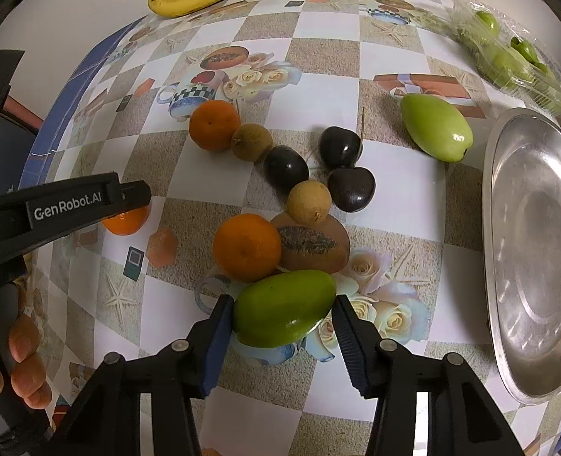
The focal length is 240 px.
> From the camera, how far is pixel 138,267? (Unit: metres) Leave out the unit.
0.162
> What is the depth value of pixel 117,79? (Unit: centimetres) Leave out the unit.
23.9
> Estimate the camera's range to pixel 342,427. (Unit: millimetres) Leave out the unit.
110
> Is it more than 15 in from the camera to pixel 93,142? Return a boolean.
false
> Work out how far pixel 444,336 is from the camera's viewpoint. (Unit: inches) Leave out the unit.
4.4
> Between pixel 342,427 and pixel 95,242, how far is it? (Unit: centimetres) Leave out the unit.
26.0
